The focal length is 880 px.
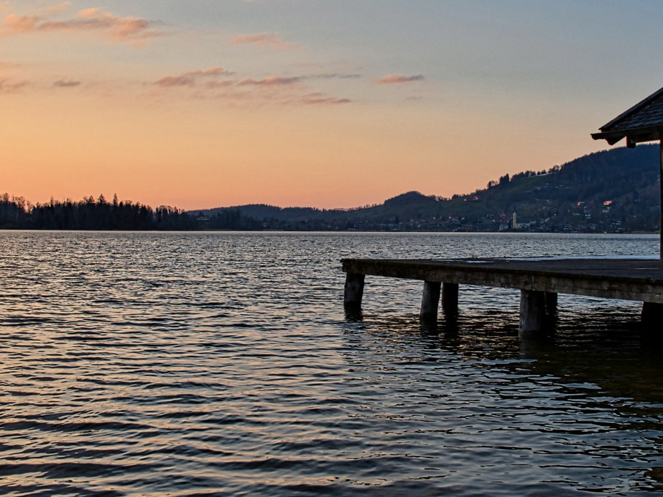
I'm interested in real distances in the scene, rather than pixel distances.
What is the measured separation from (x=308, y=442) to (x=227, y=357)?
304 inches

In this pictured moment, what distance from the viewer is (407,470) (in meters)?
9.55

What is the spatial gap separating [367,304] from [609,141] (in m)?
12.1

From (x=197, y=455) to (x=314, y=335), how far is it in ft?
39.0

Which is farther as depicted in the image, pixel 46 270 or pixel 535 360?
pixel 46 270

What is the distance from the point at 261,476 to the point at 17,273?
156ft

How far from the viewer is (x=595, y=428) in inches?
445

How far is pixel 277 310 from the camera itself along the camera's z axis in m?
29.4

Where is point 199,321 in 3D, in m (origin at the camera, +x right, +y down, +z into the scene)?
(-3.86, 2.13, 26.06)

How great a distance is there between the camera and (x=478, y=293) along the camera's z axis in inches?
1510

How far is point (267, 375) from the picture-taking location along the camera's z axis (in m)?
15.9

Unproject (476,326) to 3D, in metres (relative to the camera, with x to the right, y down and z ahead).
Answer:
(3.96, 2.12, 23.89)

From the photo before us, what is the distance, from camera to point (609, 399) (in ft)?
43.3

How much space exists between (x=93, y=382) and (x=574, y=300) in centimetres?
2175

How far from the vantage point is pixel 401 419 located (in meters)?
12.1

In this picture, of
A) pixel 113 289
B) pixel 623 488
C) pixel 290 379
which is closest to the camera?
pixel 623 488

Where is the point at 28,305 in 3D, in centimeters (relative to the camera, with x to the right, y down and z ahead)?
(-1085, 202, 3217)

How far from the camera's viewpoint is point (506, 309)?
29.6 meters

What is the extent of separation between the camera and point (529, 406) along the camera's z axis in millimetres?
12759

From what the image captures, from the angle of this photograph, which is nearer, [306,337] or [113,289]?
[306,337]

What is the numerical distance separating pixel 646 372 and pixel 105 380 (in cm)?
960

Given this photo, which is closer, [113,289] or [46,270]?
[113,289]

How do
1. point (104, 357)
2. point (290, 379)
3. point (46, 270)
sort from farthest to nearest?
point (46, 270) → point (104, 357) → point (290, 379)
